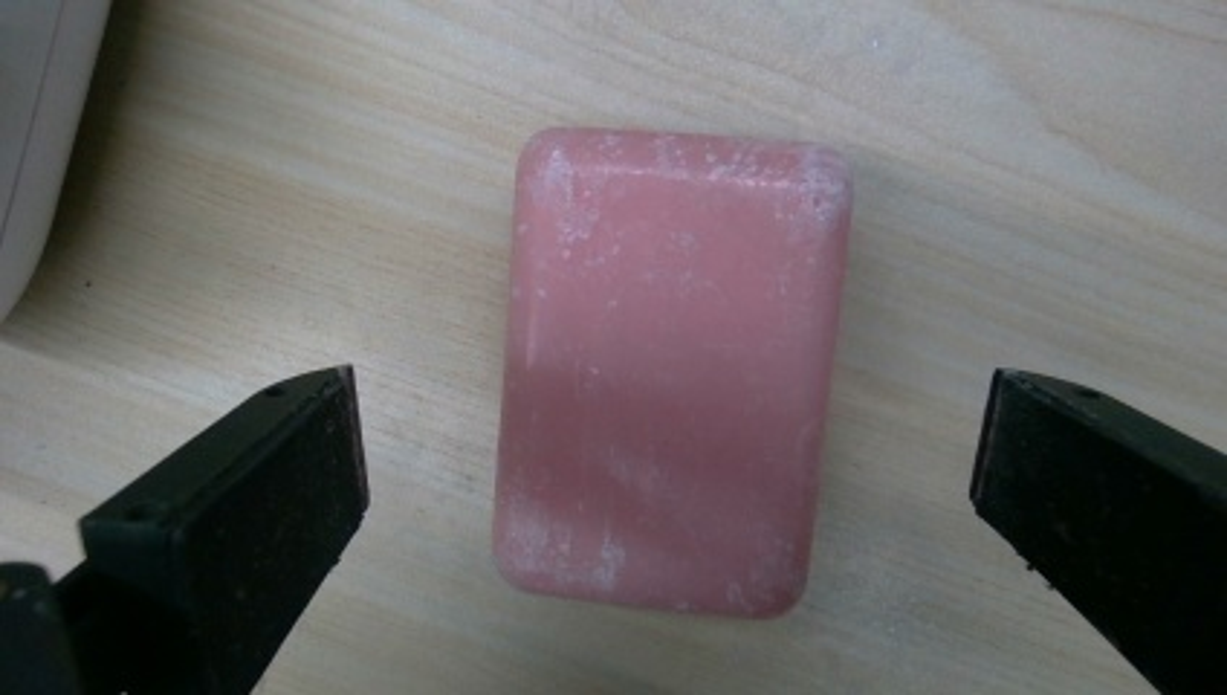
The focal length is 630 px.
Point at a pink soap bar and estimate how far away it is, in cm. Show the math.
Pixel: (678, 250)
Endpoints: (654, 606), (687, 138)
Apparent size = sqrt((687 - 654)^2 + (606 - 138)^2) = 469 px
True size ≈ 7.4 cm
Distance = focal length * true size / apparent size = 630 * 7.4 / 469 = 9.9 cm
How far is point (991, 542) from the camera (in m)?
0.124
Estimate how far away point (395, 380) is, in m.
0.132
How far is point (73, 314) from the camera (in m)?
0.137
